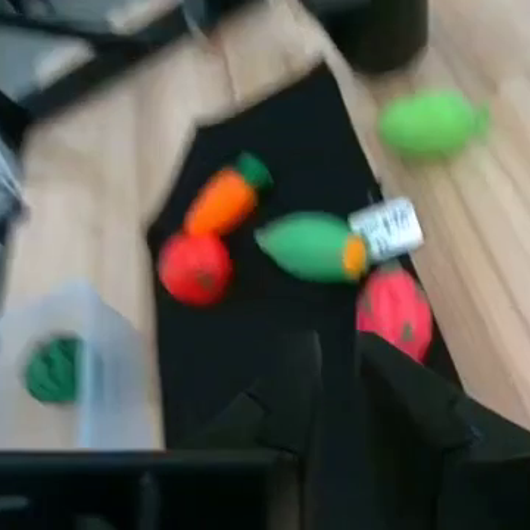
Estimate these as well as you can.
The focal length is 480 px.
### Numbering the items starting from the image's right edge, which gets number 1, the white tag at (386, 225) or the carrot at (227, 199)?
the white tag

### To shift a digital zoom from framing the white tag at (386, 225) to framing the red fruit at (193, 265), which horizontal direction must the view pan in the image, left or right?
left

### When the red fruit at (193, 265) is pulled away from the lime-green fruit at (429, 122), which side of the red fruit at (193, 265) goes first, left or right?
left

### If this photo were printed on clear film and viewed from the front, would the carrot at (227, 199) be on the right or left of the lime-green fruit at (429, 122)?
left

### With image rows numbered from the top starting at zero, is the row number of the red fruit at (193, 265) larger than that of the lime-green fruit at (429, 122)?
yes

